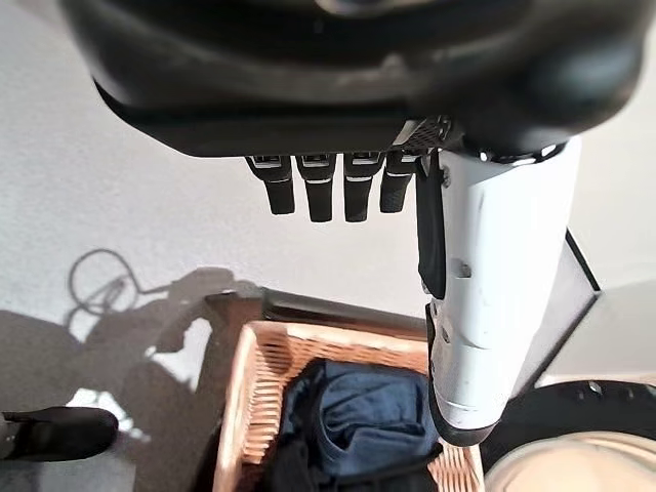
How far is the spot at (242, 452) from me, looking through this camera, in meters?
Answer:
I'd say 0.241 m.
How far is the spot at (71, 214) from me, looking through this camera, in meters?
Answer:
I'd say 0.489 m.
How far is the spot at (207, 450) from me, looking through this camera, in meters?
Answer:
I'd say 0.308 m.
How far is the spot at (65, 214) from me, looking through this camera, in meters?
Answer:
I'd say 0.484 m.
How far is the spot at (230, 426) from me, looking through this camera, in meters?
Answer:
I'd say 0.206 m.
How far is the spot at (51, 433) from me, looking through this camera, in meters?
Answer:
I'd say 0.374 m.
